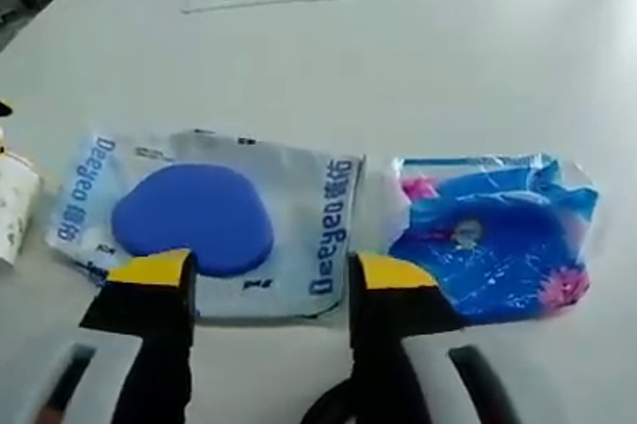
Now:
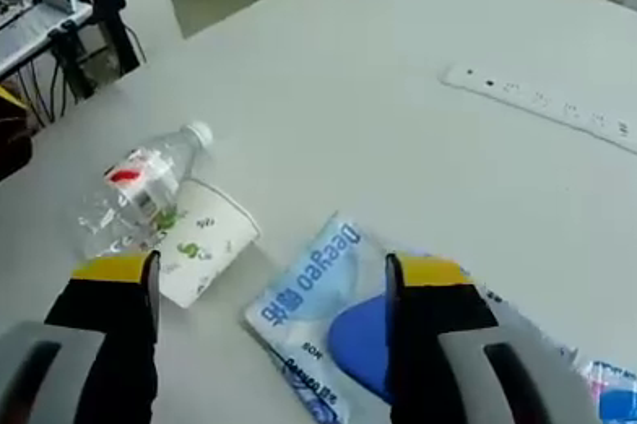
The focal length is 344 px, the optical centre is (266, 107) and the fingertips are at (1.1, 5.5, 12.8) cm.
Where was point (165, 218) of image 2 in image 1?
out of view
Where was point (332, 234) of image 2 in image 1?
[89, 148]
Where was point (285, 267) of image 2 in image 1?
[59, 187]
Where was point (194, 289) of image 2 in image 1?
[6, 238]
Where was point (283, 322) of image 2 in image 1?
[76, 235]
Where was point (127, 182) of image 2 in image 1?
out of view
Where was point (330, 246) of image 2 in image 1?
[91, 158]
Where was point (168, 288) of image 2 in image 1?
out of view
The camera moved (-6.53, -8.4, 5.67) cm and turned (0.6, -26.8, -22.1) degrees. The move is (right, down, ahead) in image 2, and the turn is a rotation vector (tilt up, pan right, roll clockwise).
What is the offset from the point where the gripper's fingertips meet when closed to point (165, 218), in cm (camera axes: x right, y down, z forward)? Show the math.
Match in image 1: out of view, so can't triangulate
Estimated depth ≈ 22.4 cm
Right of the camera ≈ -7.0 cm
Down from the camera ≈ 7.8 cm
From the fingertips = (right, down, depth) - fingertips = (-7.0, 7.8, 22.4) - (1.1, 5.5, 12.8) = (-8.1, 2.3, 9.6) cm
Between the fingers? no
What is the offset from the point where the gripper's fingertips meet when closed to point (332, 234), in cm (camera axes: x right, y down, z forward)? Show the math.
Match in image 1: (89, 148)
Lens distortion: too large to triangulate
Estimated depth ≈ 22.5 cm
Right of the camera ≈ 4.6 cm
Down from the camera ≈ 8.9 cm
From the fingertips = (right, down, depth) - fingertips = (4.6, 8.9, 22.5) - (1.1, 5.5, 12.8) = (3.5, 3.4, 9.7) cm
Between the fingers? no
